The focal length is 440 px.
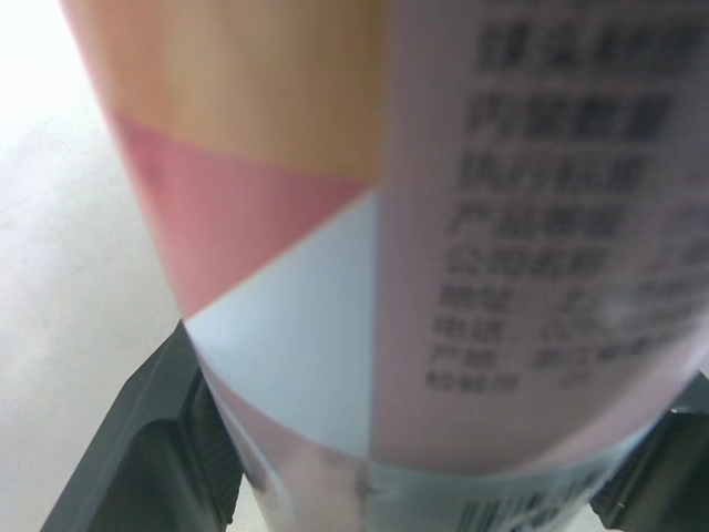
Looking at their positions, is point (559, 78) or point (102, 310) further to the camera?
point (102, 310)

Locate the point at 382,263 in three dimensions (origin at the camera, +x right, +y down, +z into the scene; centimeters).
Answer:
(0.3, 0.0, 4.3)

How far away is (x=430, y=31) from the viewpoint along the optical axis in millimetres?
35

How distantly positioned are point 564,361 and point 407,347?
1.9 cm

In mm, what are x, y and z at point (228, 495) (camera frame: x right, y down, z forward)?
(-22, 40, 75)

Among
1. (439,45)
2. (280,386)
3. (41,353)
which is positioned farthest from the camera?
(41,353)

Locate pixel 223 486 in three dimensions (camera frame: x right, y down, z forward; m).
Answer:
(-0.022, 0.036, 0.071)

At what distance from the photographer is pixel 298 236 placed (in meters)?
0.04

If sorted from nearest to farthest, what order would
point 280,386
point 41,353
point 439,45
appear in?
point 439,45
point 280,386
point 41,353

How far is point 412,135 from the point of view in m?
0.04

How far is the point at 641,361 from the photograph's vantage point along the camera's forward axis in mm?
54

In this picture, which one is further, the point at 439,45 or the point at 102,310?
the point at 102,310

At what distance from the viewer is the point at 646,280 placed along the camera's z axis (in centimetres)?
4.7

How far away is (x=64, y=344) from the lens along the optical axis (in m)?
0.12

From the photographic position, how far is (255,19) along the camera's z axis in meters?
0.04

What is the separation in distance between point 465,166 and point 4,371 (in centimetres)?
13.6

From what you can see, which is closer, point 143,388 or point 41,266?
point 143,388

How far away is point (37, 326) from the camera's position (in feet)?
0.40

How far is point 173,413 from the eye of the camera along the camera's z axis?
0.198ft

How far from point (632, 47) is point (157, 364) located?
0.229 feet

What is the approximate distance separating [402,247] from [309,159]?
0.01 metres

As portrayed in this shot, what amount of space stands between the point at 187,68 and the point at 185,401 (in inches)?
1.73
